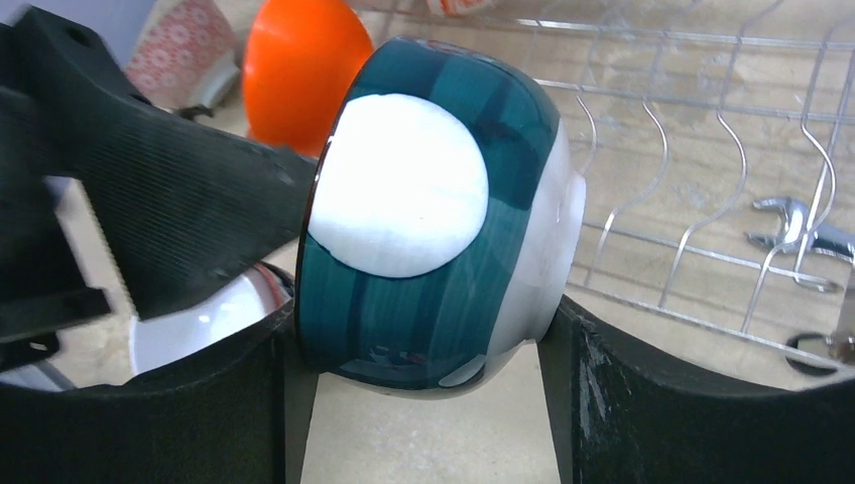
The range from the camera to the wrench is 24.3 cm.
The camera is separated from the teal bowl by 9.4 cm.
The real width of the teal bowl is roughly 6.4 cm.
